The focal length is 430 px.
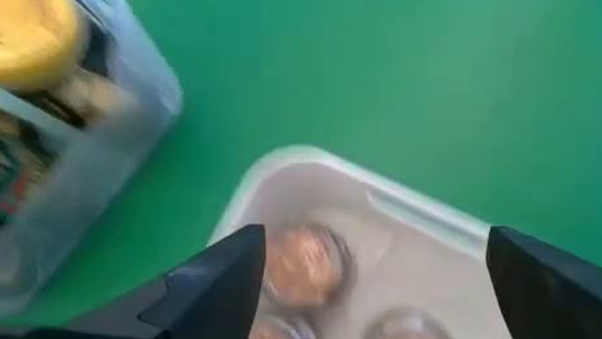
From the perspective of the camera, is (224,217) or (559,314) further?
(224,217)

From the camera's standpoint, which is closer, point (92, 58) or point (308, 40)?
point (92, 58)

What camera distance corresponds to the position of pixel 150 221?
0.259 m

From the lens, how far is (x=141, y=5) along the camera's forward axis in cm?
29.9

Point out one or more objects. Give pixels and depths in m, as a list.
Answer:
- white tray [297, 187]: 0.247 m

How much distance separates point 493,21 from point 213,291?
0.815 ft

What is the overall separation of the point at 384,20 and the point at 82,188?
0.202 metres

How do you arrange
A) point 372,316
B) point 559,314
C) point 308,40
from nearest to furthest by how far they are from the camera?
point 559,314, point 372,316, point 308,40

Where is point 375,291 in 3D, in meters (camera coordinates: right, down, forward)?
(0.040, 0.065, 0.226)

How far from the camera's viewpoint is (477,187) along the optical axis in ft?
0.753

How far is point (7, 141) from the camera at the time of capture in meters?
0.201

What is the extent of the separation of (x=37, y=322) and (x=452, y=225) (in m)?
0.245

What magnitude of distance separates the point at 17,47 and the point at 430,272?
0.213m

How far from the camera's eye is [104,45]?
0.207m

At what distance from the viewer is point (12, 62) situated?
0.562ft

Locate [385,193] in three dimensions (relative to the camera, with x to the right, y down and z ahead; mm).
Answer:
(47, 13, 234)

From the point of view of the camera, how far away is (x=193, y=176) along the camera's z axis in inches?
10.27

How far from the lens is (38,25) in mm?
174
